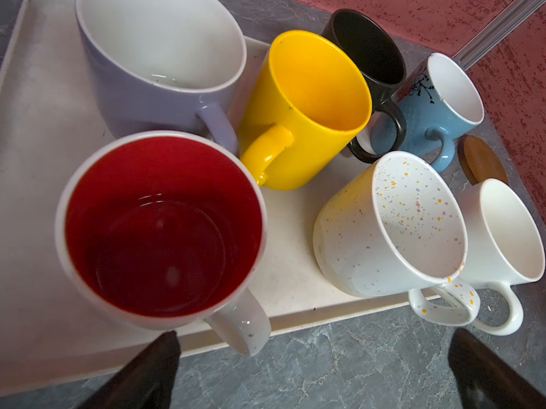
Depth to the spot at pixel 417,220, please.
About 22.2 centimetres.
Find the distance between the spot at pixel 190,102 and the camera.
About 15.7 centimetres.
Camera-to-spot at pixel 542,320 range?
About 33.6 centimetres.
Check whether the distance from the camera to the spot at pixel 191,166 is below 9 centimetres.
No.
What is the depth value of the spot at pixel 172,383?
About 10.1 centimetres.
Which of the spot at pixel 437,159 and the spot at pixel 123,149 is at the greater distance from the camera?
The spot at pixel 437,159.
Straight-line distance, the spot at pixel 123,149 to the spot at pixel 417,220?
About 21.3 centimetres.
